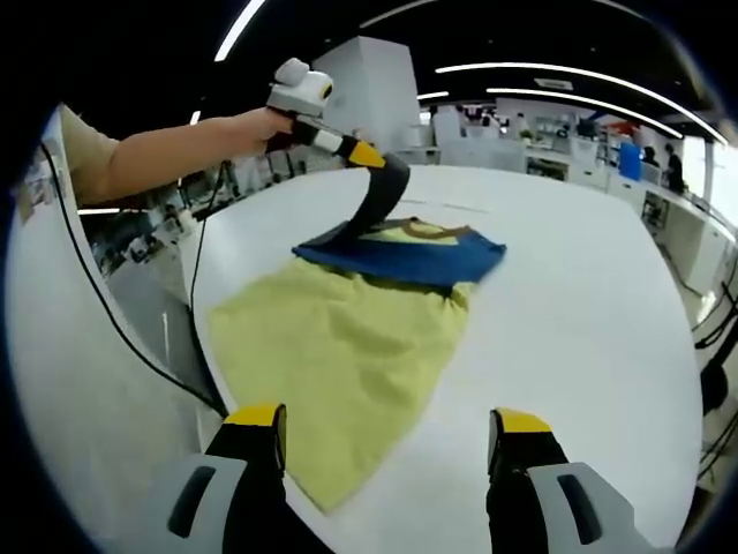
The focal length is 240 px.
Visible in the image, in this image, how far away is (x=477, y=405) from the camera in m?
0.162

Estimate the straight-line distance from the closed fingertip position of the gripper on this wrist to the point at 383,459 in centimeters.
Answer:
6.0

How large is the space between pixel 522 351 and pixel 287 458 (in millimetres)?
218

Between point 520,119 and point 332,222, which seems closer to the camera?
point 332,222

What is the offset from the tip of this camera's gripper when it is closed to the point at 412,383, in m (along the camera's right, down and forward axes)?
(0.014, 0.015, 0.056)

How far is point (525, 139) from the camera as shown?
3.653 metres

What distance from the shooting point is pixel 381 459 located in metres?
0.141

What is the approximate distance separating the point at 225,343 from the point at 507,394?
1.058 feet

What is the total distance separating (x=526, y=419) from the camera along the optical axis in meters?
0.078

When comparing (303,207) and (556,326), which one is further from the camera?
(303,207)

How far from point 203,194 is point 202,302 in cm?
575.1

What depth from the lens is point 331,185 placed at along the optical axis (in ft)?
3.433

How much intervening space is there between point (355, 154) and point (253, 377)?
0.949 ft

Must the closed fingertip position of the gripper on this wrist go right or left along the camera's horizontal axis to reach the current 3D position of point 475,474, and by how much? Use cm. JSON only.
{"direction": "right", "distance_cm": 5.1}

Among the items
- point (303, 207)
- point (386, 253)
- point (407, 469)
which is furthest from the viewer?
point (303, 207)

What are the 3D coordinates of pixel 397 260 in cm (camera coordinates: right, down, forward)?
(2.3, -4.8, 33.6)

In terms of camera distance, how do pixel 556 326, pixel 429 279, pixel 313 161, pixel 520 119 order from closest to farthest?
pixel 556 326 → pixel 429 279 → pixel 313 161 → pixel 520 119

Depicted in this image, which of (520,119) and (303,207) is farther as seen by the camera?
(520,119)

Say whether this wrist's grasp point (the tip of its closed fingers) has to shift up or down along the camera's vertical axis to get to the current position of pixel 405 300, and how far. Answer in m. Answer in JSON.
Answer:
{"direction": "up", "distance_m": 0.049}

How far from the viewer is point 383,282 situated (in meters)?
0.308

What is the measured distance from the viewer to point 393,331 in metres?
0.225

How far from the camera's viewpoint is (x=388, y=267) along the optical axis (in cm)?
32.4

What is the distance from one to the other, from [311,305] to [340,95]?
11.310 ft

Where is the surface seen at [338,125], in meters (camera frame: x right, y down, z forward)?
(-0.582, -2.344, 2.742)

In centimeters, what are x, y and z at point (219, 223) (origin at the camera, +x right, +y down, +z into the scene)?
(-82.3, -36.8, 101.5)

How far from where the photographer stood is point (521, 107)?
3873mm

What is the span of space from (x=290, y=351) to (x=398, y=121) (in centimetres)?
332.3
